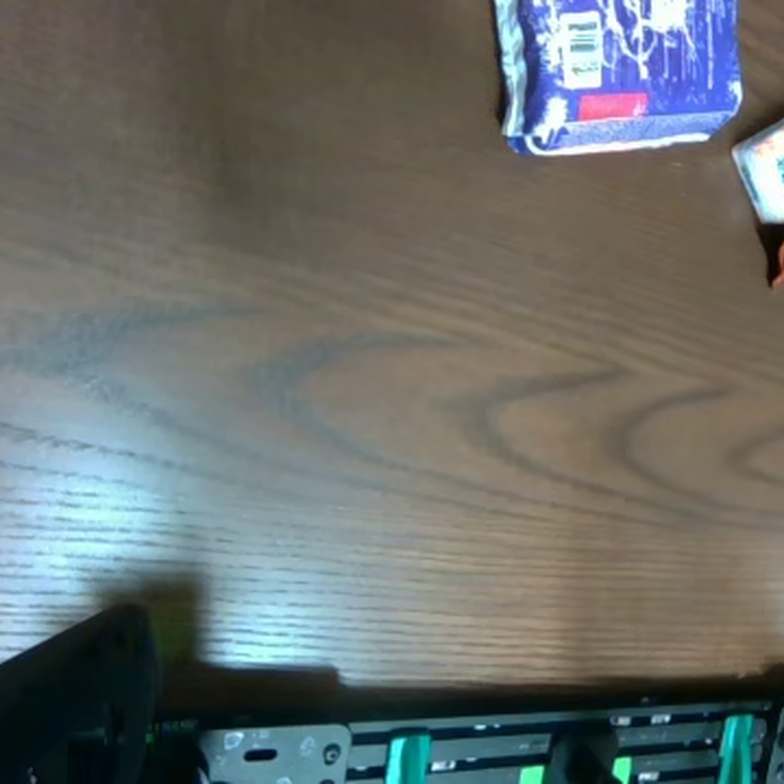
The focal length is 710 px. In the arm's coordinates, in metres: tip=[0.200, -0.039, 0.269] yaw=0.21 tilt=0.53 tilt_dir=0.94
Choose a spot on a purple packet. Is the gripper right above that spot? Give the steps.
Purple packet: at (623, 75)
Where the gripper would land: (260, 401)
Error right in the image ~ 0.169 m
Error up in the image ~ 0.162 m
Image right, in the arm's axes = (cos(yaw), sin(yaw)) = (cos(0.21), sin(0.21)) = (0.978, 0.208)
Image up, in the arm's axes = (-sin(yaw), cos(yaw)) = (-0.208, 0.978)
Move = error right * image right + error up * image up = 0.169 * (0.978, 0.208) + 0.162 * (-0.208, 0.978) = (0.132, 0.194) m
Goal = tip + move = (0.200, -0.039) + (0.132, 0.194) = (0.332, 0.155) m
Length of the move = sqrt(0.132**2 + 0.194**2) = 0.235 m
Lined up (within 0.02 m)? 0.235 >= 0.02, so no
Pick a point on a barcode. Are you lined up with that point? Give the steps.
Barcode: at (589, 44)
Where the gripper would land: (260, 401)
Error right in the image ~ 0.149 m
Error up in the image ~ 0.174 m
Image right, in the arm's axes = (cos(yaw), sin(yaw)) = (cos(0.21), sin(0.21)) = (0.978, 0.208)
Image up, in the arm's axes = (-sin(yaw), cos(yaw)) = (-0.208, 0.978)
Move = error right * image right + error up * image up = 0.149 * (0.978, 0.208) + 0.174 * (-0.208, 0.978) = (0.110, 0.201) m
Goal = tip + move = (0.200, -0.039) + (0.110, 0.201) = (0.310, 0.162) m
Length of the move = sqrt(0.110**2 + 0.201**2) = 0.229 m
Lined up (within 0.02 m)? 0.229 >= 0.02, so no
